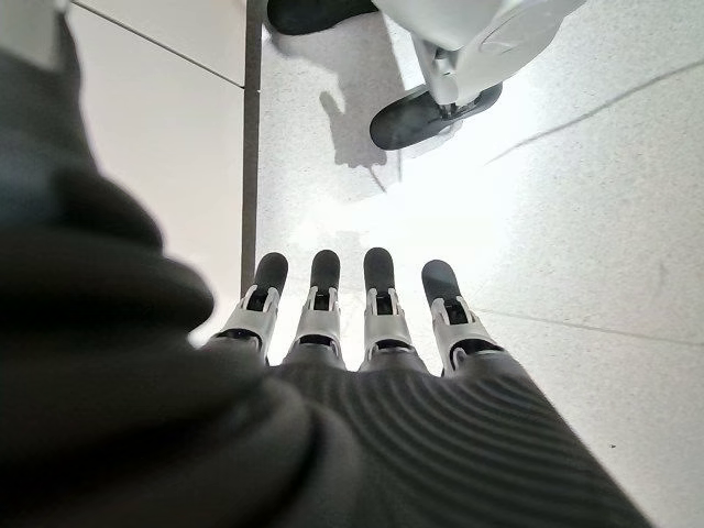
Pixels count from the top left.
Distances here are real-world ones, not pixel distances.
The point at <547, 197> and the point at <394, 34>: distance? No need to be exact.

About 31 cm, straight-line.

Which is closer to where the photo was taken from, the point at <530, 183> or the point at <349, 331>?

That's the point at <530, 183>.

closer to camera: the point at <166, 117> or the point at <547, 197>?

The point at <166, 117> is closest.

